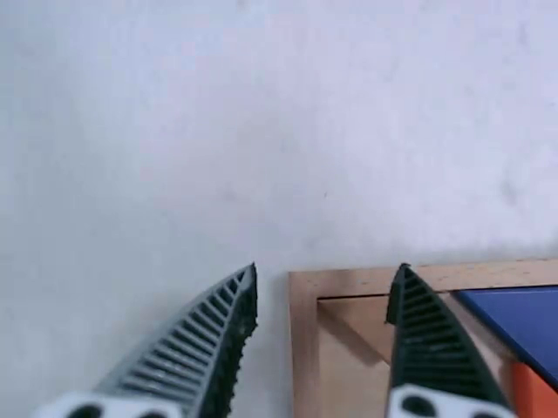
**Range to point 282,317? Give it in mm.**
about 150 millimetres

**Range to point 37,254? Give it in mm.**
about 148 millimetres

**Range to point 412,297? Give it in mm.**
about 111 millimetres

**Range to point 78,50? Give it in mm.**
about 158 millimetres

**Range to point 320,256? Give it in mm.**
about 153 millimetres

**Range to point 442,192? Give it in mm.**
about 159 millimetres

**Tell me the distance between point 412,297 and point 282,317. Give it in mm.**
about 55 millimetres

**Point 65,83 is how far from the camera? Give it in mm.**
about 156 millimetres

